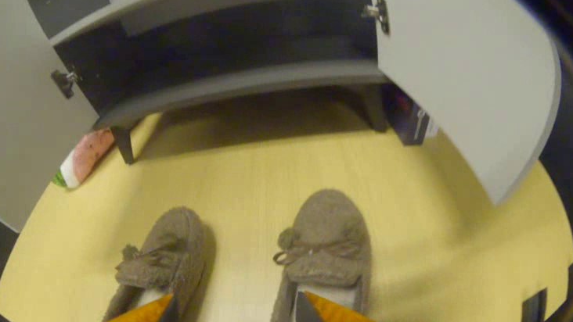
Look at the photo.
Relative to the camera, the yellow floor at 435,223 sits at a depth of 11.4in.
Measured from the camera, pixel 426,276 is 9.4in away.
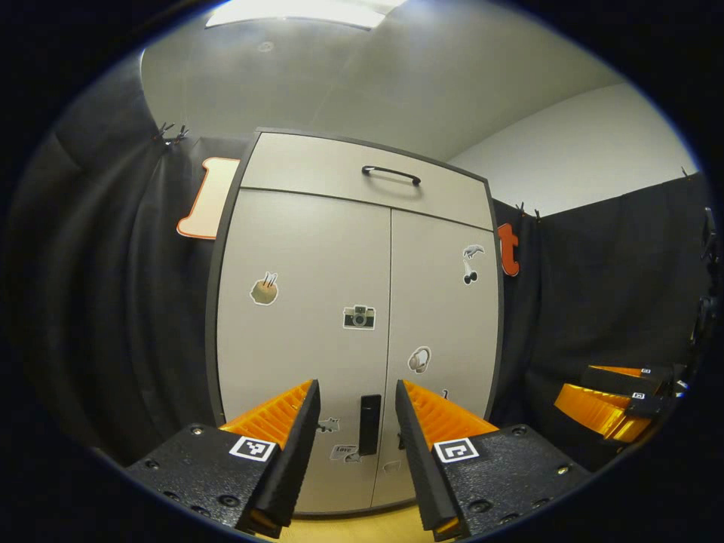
Relative to the camera, the shoe cabinet at 361,317 sits at a depth of 13.6in.
Measured from the camera, the dark handle at 369,424 is 11.8in away.
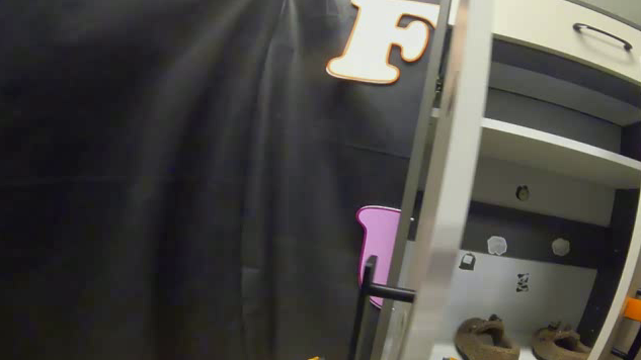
Relative to the camera, pixel 603,77 sits at a depth of 14.3in.
Measured from the camera, pixel 497,188 is 24.4in away.
